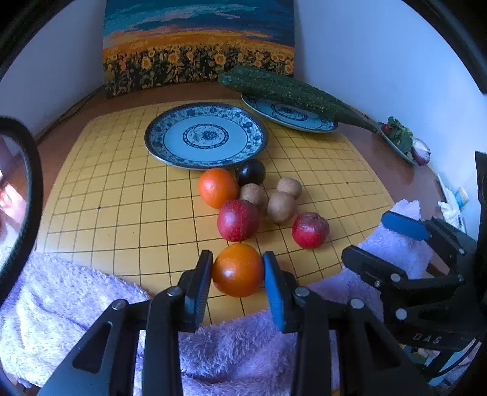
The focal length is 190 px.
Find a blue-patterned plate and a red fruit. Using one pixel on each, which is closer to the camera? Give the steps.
Blue-patterned plate: at (207, 135), depth ≈ 21.5 cm
Red fruit: at (310, 227), depth ≈ 13.0 cm
Compare the depths: 13.0 < 21.5
Closer: red fruit
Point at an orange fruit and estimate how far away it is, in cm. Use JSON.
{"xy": [237, 271], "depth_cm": 10.3}
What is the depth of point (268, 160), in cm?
20.7
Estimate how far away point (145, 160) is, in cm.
18.5
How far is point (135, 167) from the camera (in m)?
0.177
